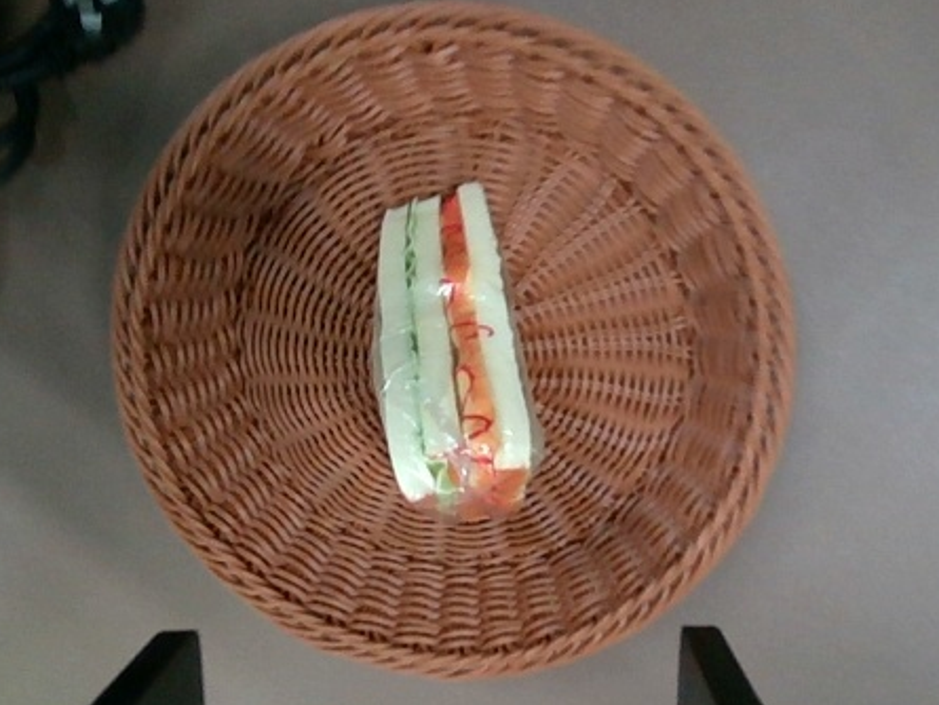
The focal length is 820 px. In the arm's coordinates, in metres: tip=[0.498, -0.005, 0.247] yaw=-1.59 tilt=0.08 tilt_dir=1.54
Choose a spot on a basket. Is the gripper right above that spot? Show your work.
Basket: pixel (646, 269)
Going straight down, the gripper lands at: (541, 452)
Error right in the picture ≈ 0.042 m
Error up in the picture ≈ 0.061 m
Picture right, in the arm's axes = (cos(yaw), sin(yaw)) = (cos(-1.59), sin(-1.59)) = (-0.019, -1.000)
Picture up, in the arm's axes = (-sin(yaw), cos(yaw)) = (1.000, -0.019)
Move = error right × picture right + error up × picture up = 0.042 × (-0.019, -1.000) + 0.061 × (1.000, -0.019) = (0.060, -0.043) m
Goal = tip + move = (0.498, -0.005) + (0.060, -0.043) = (0.558, -0.048) m
Distance to move = √(0.060² + (-0.043)²) = 0.074 m
Lined up (within 0.02 m)? 0.074 ≥ 0.02, so no
